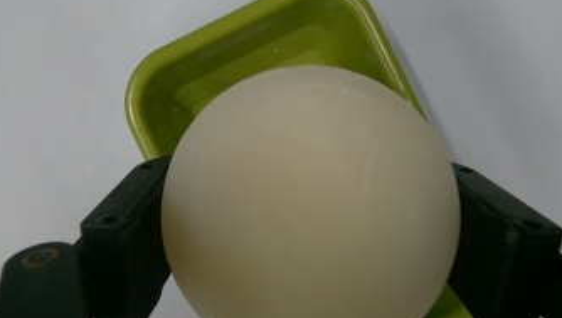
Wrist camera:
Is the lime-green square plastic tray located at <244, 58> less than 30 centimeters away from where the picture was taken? Yes.
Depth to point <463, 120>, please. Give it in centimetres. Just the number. 15.4
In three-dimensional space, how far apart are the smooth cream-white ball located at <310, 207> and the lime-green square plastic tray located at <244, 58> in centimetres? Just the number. 8.9
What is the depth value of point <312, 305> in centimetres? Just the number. 7.1
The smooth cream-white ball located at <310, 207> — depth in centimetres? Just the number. 6.9
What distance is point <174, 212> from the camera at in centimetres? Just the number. 7.4
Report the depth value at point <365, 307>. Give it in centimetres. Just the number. 7.1
